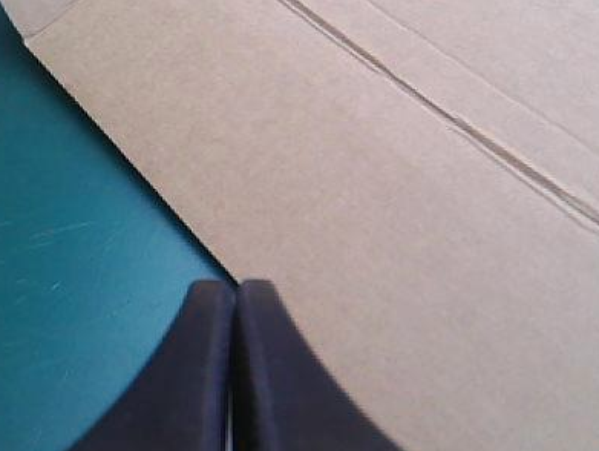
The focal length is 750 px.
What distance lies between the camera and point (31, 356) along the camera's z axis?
0.257 meters

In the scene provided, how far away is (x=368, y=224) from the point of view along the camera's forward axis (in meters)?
0.289

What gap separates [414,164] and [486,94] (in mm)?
43

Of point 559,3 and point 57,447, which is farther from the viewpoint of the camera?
point 559,3

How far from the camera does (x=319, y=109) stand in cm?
31.1

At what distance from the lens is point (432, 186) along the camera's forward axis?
29.9cm

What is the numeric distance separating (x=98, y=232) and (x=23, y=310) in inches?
1.67

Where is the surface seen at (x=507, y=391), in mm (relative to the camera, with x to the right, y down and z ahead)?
(67, 53, 264)

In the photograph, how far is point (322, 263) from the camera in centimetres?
28.3

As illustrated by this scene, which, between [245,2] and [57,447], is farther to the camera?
[245,2]

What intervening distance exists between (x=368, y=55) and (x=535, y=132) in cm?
7.3

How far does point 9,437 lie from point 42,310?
4.5 centimetres

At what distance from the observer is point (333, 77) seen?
1.042 feet

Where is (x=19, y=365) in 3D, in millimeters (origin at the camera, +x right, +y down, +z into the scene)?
(-94, 47, 255)

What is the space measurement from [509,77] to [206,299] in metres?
0.236

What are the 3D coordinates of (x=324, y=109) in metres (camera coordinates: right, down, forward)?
(0.010, -0.048, 0.311)

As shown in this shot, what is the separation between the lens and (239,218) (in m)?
0.289

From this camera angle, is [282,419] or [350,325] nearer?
[282,419]

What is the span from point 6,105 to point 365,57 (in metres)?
0.158

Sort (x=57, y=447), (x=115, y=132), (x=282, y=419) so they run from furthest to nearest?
(x=115, y=132), (x=57, y=447), (x=282, y=419)

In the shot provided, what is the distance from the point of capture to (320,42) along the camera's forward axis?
1.067ft

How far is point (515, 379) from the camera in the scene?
0.267m

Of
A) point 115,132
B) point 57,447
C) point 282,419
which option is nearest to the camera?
point 282,419
